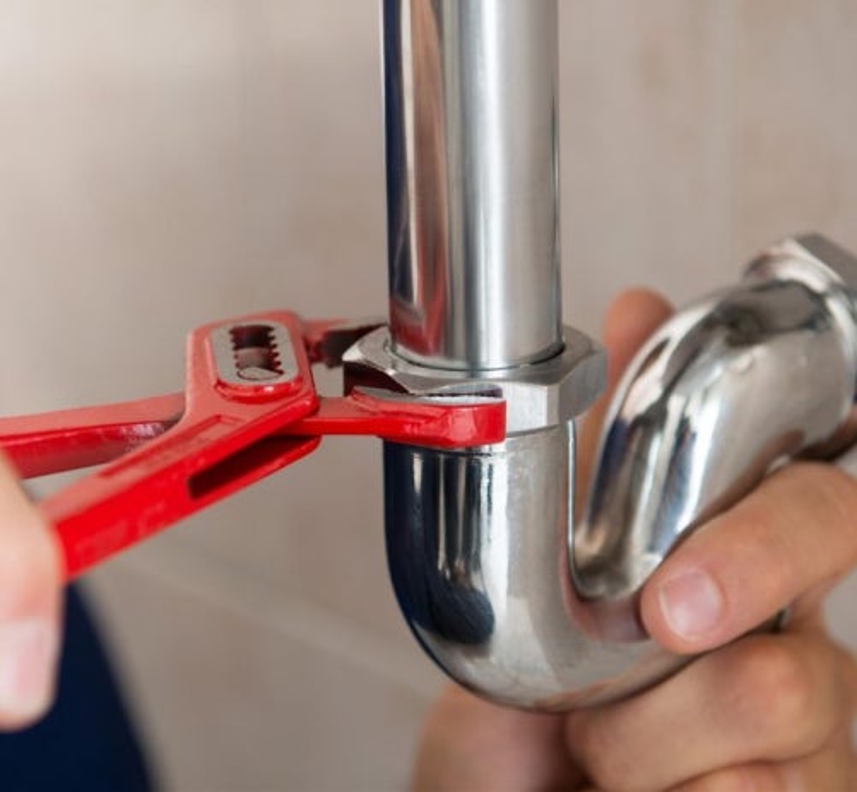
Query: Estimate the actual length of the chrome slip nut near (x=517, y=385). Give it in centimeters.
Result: The longest side of the chrome slip nut near (x=517, y=385) is approximately 4.8 centimeters.
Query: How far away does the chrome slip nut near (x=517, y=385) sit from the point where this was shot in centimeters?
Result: Seen from the camera, the chrome slip nut near (x=517, y=385) lies at a depth of 43.3 centimeters.
